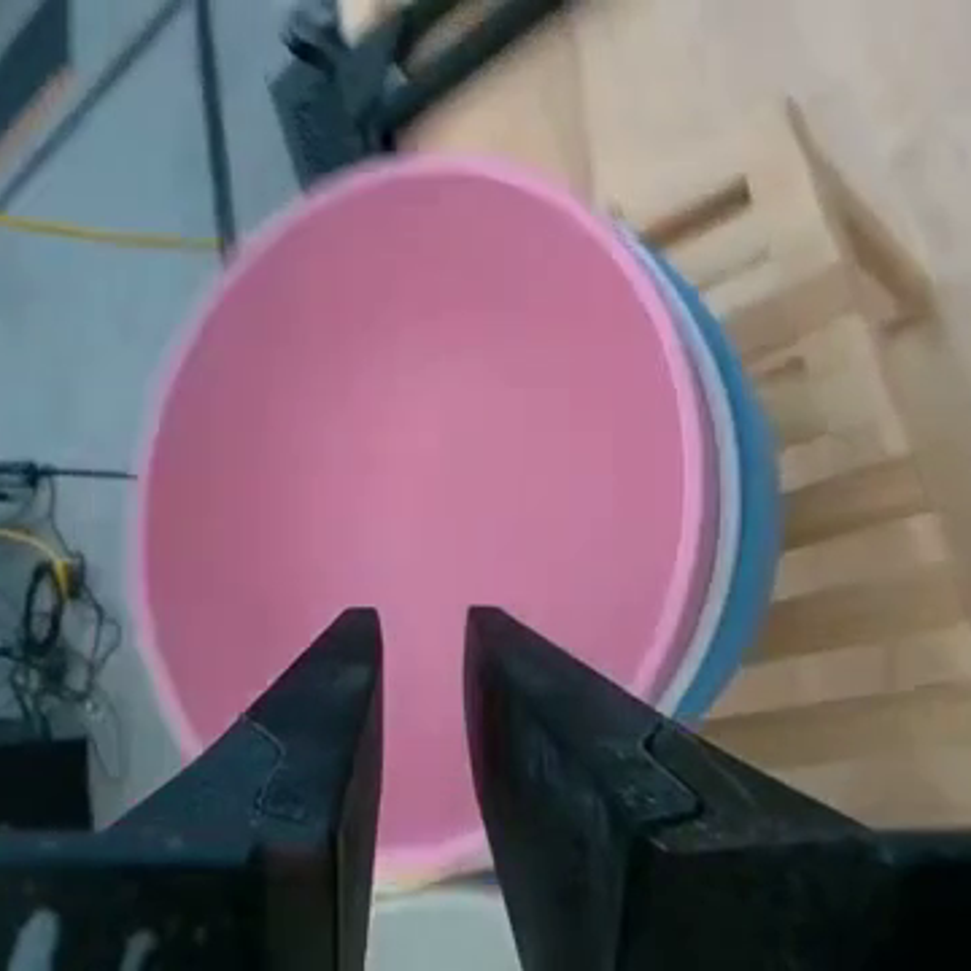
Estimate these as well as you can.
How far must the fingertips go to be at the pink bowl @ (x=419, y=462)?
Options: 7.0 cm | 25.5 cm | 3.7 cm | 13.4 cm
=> 13.4 cm
